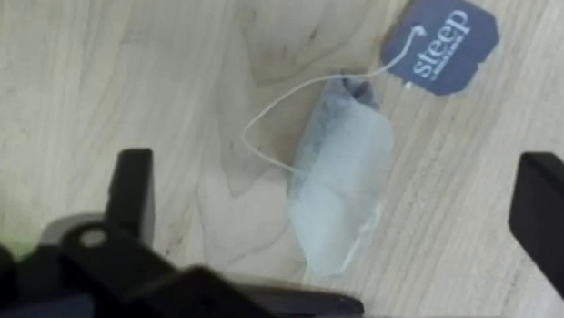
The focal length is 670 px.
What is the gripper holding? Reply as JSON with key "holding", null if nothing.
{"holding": null}
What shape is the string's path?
A loose, curved loop
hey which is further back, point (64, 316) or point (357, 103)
Point (357, 103) is further away.
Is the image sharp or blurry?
Somewhat blurry
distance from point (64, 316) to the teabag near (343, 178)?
Somewhere around 91 mm.
